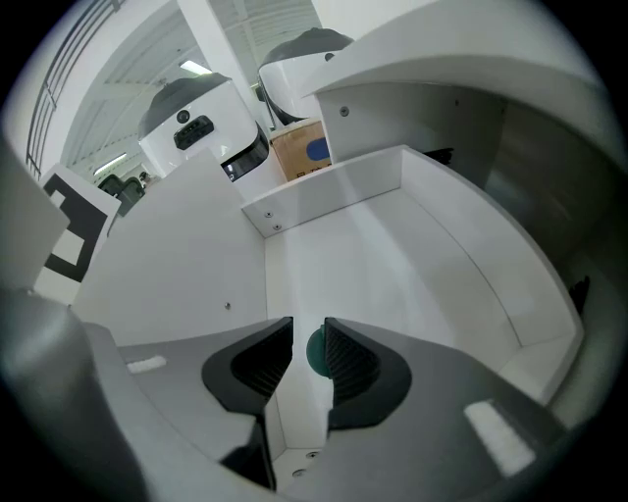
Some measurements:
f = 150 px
Estimate, in the real 3D scene, the distance from the open drawer at (413, 245) to pixel (374, 311). (Unit: millimetres) Just the number. 105
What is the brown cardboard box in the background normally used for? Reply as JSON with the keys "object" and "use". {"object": "cardboard box", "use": "packing, storing or shipping things"}
What's the range from the camera to the open drawer at (413, 245)? (Unit: millimetres) Just the number. 178
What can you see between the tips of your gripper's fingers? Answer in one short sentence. A dark green, rounded object is between the fingertips.
Please verify whether the lens is less than 97 mm from pixel (374, 311). Nope
Guess how far pixel (201, 270) is from the lens. (Unit: millimetres) Just the number. 111
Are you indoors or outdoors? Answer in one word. Indoors
